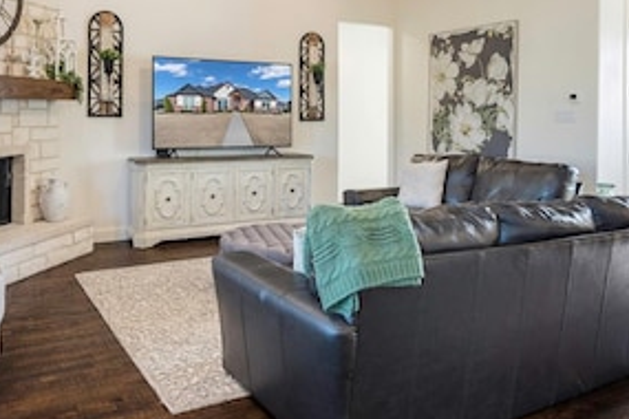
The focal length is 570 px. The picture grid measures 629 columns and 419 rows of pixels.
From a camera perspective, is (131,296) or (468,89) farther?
(468,89)

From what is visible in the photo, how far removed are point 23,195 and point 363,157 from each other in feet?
16.5

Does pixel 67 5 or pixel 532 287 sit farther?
pixel 67 5

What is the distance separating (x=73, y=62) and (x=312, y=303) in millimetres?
3939

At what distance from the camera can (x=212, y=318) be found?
139 inches

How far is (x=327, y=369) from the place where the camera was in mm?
2075

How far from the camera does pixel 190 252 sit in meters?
5.19

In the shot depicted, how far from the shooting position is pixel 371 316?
6.66ft

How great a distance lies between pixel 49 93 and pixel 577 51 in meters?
4.65

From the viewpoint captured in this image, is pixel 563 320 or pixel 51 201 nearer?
pixel 563 320

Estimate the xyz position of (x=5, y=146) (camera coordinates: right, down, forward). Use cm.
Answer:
(-251, -51, 430)

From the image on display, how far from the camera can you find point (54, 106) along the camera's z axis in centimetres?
482

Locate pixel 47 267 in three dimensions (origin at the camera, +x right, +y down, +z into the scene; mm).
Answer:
(-2151, 452, 4447)

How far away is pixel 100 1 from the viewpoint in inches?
197

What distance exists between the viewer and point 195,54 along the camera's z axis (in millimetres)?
5677

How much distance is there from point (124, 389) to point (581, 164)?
4383 mm

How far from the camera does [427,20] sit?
6.73m

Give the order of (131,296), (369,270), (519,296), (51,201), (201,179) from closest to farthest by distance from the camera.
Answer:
(369,270) → (519,296) → (131,296) → (51,201) → (201,179)

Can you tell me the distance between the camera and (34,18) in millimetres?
4418

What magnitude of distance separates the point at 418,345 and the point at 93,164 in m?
4.06

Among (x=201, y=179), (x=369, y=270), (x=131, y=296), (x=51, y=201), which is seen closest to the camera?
(x=369, y=270)

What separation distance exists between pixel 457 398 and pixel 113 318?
6.76ft

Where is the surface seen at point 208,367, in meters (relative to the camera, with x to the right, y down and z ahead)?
(-0.54, 0.75, 2.92)
